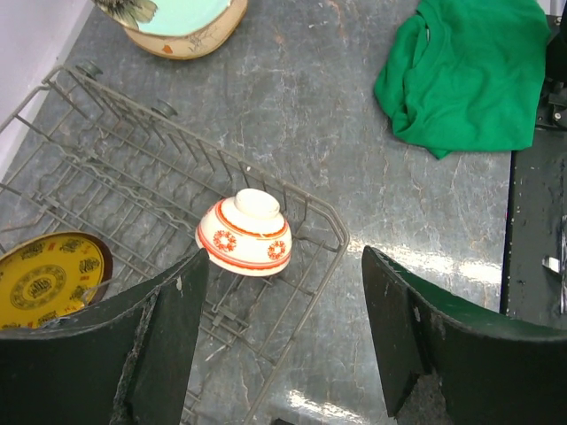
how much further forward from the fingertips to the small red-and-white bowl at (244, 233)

0.131 metres

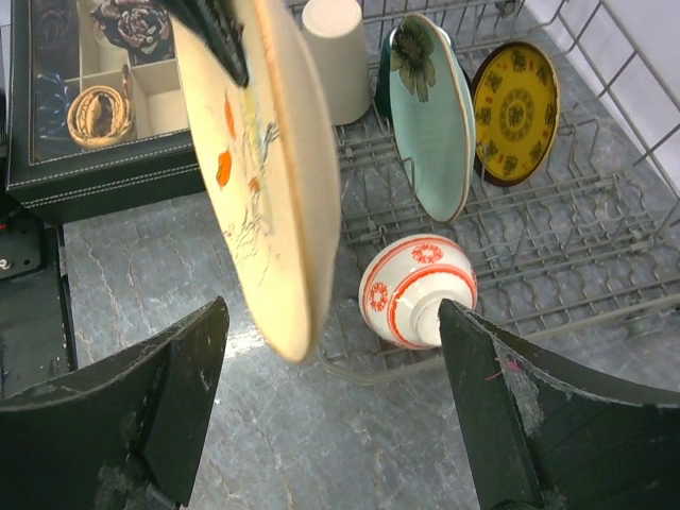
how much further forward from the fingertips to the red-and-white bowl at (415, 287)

0.124 metres

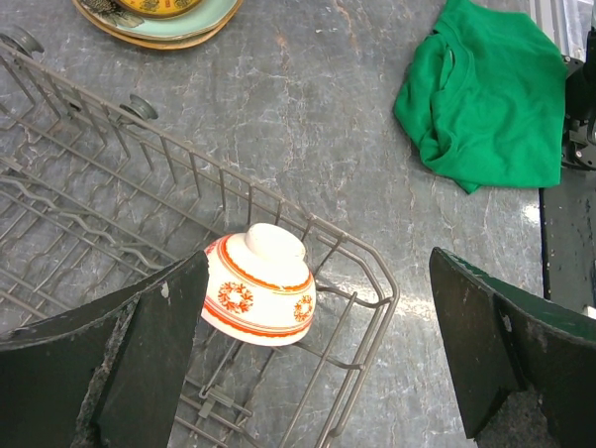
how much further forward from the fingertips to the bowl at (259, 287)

0.057 metres

